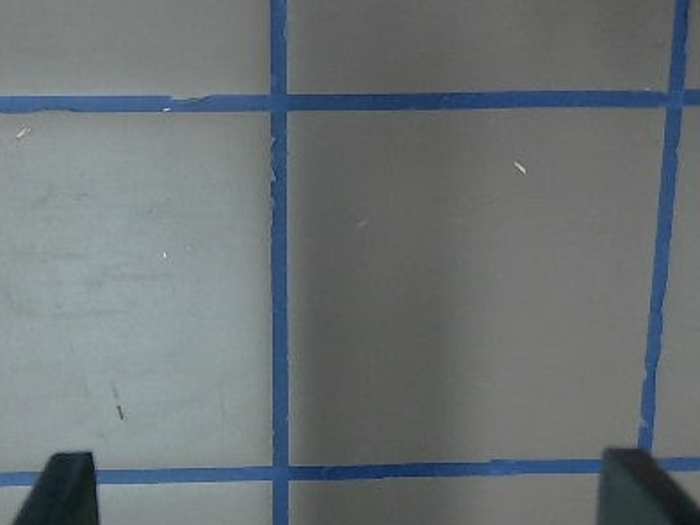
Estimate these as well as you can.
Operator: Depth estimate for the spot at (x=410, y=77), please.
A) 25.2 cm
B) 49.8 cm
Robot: B)
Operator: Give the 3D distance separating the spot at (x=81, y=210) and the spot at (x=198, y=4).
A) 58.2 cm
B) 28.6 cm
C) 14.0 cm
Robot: C)
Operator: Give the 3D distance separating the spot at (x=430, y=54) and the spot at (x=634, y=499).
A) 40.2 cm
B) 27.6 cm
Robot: A)
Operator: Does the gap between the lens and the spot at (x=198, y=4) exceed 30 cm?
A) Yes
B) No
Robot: A)
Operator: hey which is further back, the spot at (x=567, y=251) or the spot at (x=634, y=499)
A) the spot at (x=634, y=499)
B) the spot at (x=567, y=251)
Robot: B)
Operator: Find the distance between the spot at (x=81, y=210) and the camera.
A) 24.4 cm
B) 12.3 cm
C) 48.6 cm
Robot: C)
